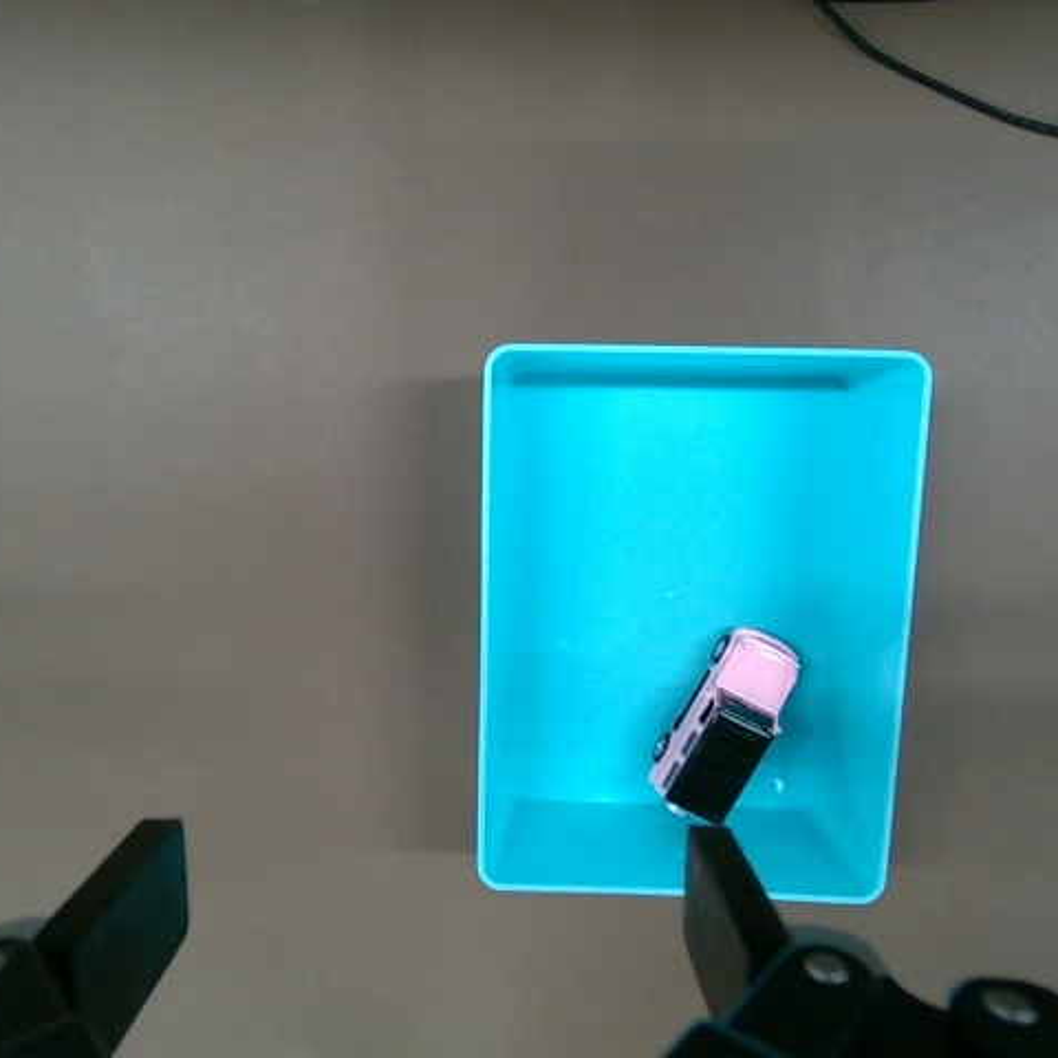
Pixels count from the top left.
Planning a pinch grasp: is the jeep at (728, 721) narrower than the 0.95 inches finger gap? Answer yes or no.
no
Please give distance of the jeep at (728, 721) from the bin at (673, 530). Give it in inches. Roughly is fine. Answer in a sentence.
A string stretched from the jeep at (728, 721) to the bin at (673, 530) would measure 5 inches.
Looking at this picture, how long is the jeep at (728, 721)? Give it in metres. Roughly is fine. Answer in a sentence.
The span of the jeep at (728, 721) along its longest direction is 0.13 metres.
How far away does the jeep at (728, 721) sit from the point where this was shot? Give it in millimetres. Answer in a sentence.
The jeep at (728, 721) appears at a camera distance of 526 millimetres.
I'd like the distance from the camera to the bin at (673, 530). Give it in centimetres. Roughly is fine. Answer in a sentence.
In camera coordinates, the bin at (673, 530) has a depth of 57 centimetres.
